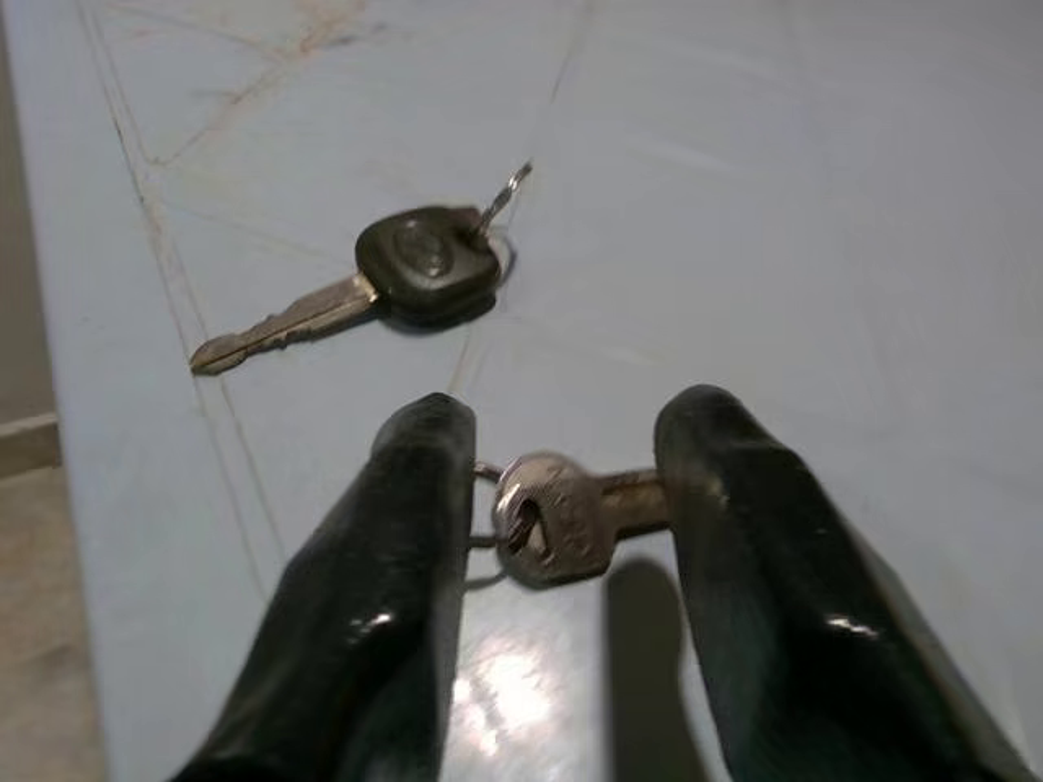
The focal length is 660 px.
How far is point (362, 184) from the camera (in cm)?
19.7
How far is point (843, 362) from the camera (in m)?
0.167
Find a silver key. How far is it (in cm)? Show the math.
Location: (563, 514)
Endpoints: (565, 457), (585, 579)
Span in pixels = sqrt((585 - 565)^2 + (579 - 457)^2) = 124 px
Actual span ≈ 2.5 cm
Depth = focal length * actual span / span in pixels = 660 * 2.5 / 124 = 13.3 cm
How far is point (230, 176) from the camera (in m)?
0.193
